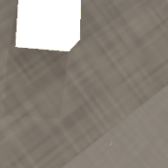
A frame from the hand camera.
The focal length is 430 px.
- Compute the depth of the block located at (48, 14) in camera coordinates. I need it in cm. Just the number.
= 24.4
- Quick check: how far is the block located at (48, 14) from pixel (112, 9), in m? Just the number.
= 0.063
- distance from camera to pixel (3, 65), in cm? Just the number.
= 26.9
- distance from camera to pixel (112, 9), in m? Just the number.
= 0.291
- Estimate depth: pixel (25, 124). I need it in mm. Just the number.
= 268
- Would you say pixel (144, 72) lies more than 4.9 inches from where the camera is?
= yes
